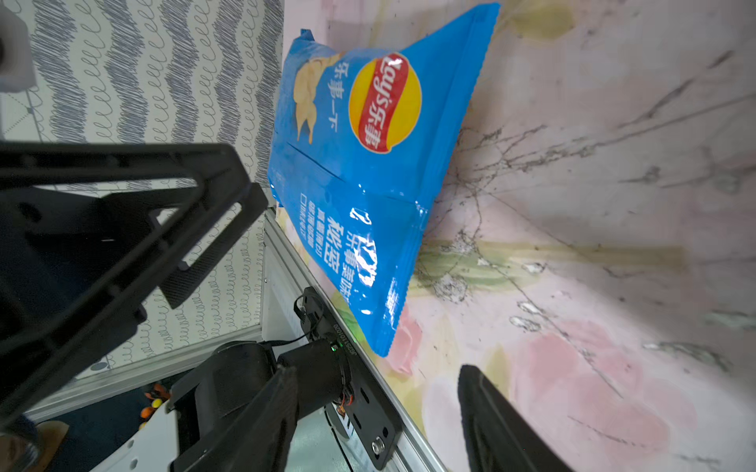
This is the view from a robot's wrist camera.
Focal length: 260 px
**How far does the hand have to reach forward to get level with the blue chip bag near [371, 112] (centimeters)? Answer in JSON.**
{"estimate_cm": 7.6}

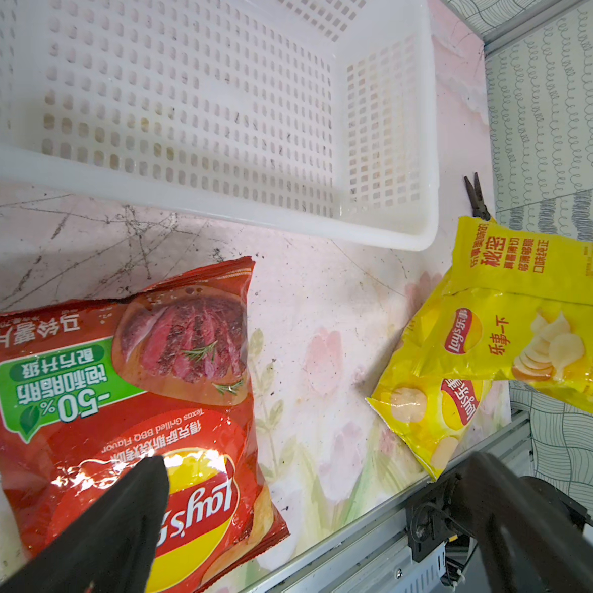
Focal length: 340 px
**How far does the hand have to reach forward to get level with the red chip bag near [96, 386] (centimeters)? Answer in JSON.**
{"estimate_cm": 7.5}

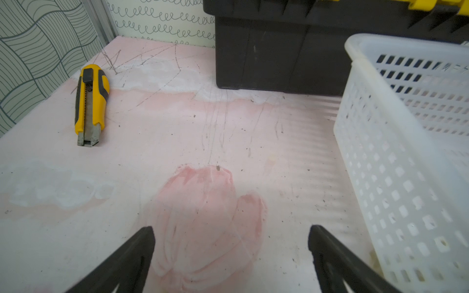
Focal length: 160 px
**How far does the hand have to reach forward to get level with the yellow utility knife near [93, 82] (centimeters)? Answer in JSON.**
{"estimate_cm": 18.4}

